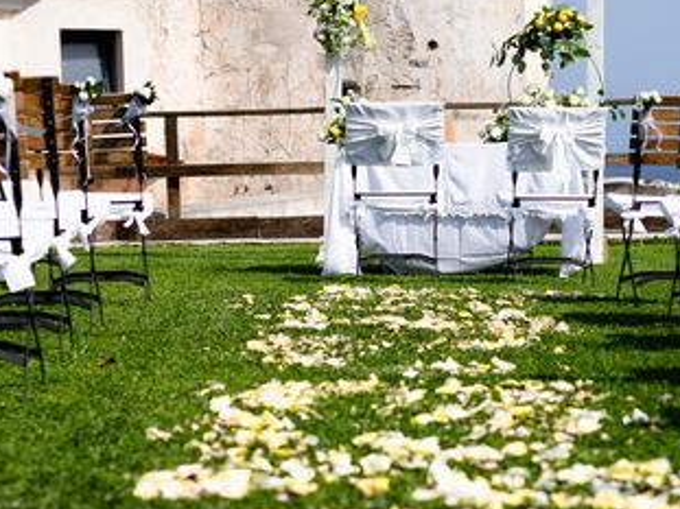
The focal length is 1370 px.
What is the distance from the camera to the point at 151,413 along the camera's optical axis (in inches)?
195

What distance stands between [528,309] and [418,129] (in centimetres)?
218

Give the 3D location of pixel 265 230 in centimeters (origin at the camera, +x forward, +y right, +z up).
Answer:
(1413, -75, 24)

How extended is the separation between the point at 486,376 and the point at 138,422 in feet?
5.13

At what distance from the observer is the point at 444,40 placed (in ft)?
60.9

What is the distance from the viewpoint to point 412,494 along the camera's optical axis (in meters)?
3.70

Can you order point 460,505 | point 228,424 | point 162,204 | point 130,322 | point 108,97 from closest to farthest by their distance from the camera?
point 460,505
point 228,424
point 130,322
point 108,97
point 162,204

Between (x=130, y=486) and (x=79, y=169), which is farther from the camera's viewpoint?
(x=79, y=169)

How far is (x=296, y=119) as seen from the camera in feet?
59.9

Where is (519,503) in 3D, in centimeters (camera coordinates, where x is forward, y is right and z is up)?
(360, 48, -66)

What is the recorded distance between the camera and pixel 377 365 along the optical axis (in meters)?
5.97

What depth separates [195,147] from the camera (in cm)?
1756

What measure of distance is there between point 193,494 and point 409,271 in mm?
6972

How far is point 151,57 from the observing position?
17.0 m

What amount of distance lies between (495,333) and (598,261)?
4.72 m

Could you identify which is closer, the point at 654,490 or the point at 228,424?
the point at 654,490

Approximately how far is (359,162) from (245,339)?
11.0 ft

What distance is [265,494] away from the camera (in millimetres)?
3725

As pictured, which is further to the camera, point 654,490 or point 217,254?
point 217,254

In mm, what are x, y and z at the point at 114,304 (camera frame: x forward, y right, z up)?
(8455, -1366, -310)

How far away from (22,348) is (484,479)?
247cm

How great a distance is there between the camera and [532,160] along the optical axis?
9.79m

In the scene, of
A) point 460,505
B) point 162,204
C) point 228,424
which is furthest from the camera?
point 162,204
